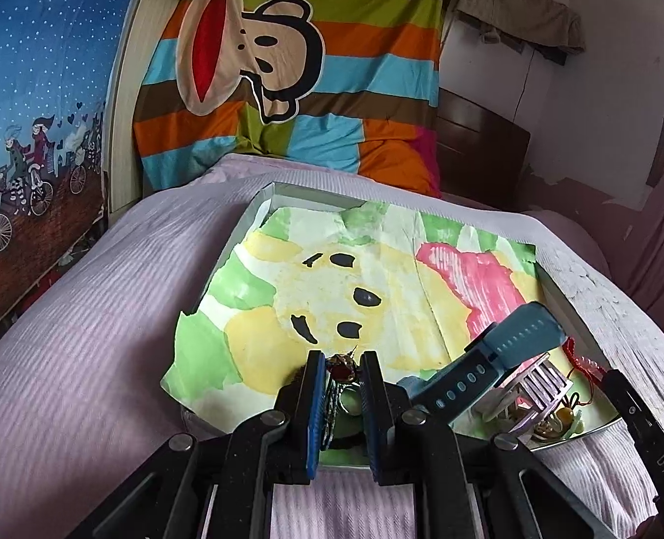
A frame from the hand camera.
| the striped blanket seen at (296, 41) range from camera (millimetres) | 1071 |
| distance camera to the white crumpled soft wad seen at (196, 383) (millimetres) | white crumpled soft wad not visible |
